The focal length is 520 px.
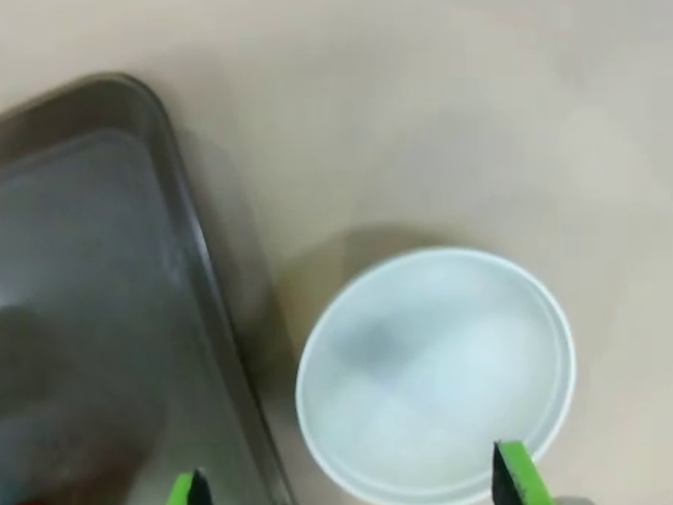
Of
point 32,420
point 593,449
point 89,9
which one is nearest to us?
point 89,9

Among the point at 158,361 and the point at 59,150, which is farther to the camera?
the point at 158,361

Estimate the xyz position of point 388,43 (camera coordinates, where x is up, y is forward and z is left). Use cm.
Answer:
(9.0, 21.2, -2.3)

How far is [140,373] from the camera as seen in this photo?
9.07 inches

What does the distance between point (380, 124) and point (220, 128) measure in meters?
0.07

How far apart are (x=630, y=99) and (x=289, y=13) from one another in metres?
0.17

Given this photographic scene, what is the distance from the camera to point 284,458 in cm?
24.5

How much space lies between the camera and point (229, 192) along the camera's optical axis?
0.22m

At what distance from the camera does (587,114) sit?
22.2 centimetres

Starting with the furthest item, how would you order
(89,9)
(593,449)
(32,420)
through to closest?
(593,449) → (32,420) → (89,9)

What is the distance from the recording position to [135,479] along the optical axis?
24.1cm

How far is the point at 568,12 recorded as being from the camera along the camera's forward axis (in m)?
0.21

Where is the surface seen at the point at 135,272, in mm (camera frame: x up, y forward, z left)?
(-9, 222, 90)

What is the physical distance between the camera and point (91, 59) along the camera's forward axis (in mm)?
204

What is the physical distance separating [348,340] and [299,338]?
0.02 metres

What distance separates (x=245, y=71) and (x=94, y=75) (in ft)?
0.23

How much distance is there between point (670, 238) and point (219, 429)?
251 mm

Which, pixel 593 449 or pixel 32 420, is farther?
pixel 593 449

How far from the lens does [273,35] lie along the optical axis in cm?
20.8

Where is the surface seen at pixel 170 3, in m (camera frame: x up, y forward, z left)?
(0.109, 0.202, 0.072)

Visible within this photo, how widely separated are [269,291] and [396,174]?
75mm

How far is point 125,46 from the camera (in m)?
0.20
